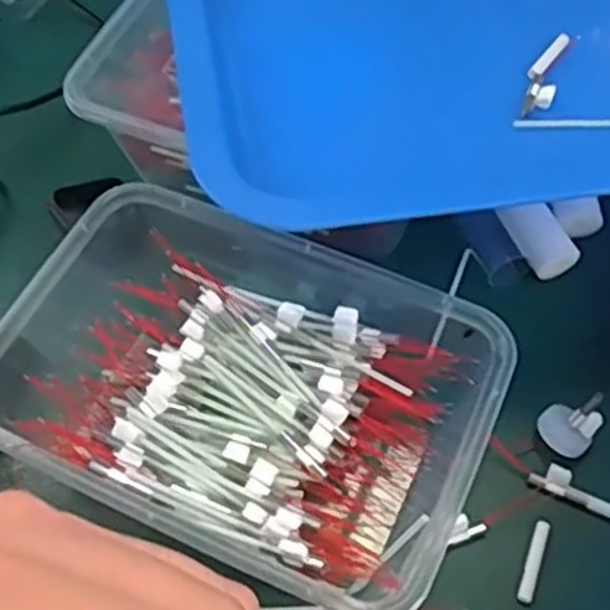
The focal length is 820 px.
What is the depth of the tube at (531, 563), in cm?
30.2
